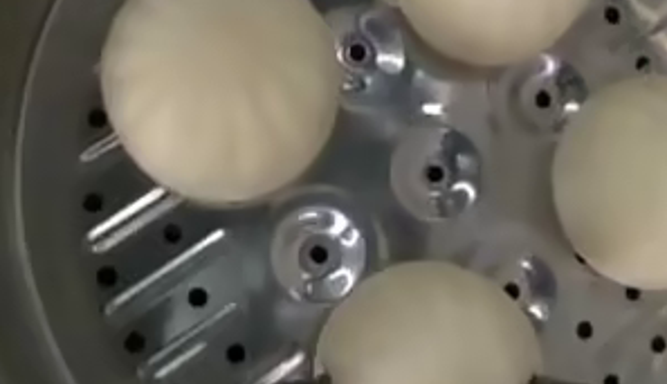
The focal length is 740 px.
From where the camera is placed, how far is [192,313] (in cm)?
25.7

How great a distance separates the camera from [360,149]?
26.4cm

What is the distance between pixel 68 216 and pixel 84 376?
5.3 cm

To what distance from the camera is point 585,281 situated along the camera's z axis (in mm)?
266

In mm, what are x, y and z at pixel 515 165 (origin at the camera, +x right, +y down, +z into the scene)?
(67, -10, 268)

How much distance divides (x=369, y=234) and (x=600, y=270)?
8.2 centimetres

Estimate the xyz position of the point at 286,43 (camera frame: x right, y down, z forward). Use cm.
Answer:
(-1.4, -4.6, 23.5)

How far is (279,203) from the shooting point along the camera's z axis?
0.262 meters

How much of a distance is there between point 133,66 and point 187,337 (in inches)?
3.63

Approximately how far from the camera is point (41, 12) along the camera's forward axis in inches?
9.60

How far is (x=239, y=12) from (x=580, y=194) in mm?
127

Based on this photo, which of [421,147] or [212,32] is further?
[421,147]

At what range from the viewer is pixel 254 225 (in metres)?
0.261

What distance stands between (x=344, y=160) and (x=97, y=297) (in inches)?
3.77

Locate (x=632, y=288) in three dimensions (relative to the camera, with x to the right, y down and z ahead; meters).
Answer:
(0.113, 0.037, 0.268)

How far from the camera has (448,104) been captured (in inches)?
10.56

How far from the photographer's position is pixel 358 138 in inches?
10.42

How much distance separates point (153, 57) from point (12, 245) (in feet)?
0.243

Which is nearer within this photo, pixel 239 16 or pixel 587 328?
pixel 239 16

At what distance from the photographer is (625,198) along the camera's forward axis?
0.767 ft

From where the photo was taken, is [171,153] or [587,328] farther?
[587,328]
